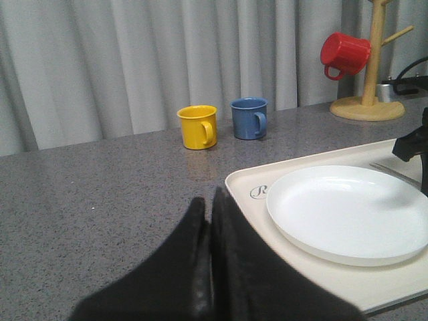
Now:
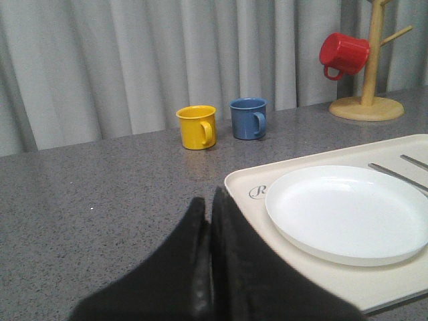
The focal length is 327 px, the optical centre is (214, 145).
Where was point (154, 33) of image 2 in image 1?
[154, 32]
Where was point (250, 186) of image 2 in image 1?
[251, 186]
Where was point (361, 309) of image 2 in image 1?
[362, 309]
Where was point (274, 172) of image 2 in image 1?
[275, 172]
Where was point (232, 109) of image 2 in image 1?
[233, 109]
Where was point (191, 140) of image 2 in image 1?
[192, 139]
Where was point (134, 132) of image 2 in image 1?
[134, 132]
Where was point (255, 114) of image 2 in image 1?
[256, 114]
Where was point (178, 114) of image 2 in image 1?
[179, 113]
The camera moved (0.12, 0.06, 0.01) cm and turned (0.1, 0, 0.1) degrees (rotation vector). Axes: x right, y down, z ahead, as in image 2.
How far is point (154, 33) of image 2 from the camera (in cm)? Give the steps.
In image 1: (154, 32)
Lens distortion: small
Without the rotation = (154, 32) rotated by (-0.1, 0, -0.1) degrees = (154, 33)
Parallax in x = 154 - 154 = 0 px, too small to triangulate
Depth by eye ~ 69.0 cm
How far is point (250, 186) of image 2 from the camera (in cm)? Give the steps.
In image 1: (251, 186)
Lens distortion: small
Without the rotation = (251, 186) rotated by (-0.1, 0, -0.1) degrees = (251, 187)
Parallax in x = 251 - 250 = 1 px, too small to triangulate
Depth by eye ~ 48.4 cm
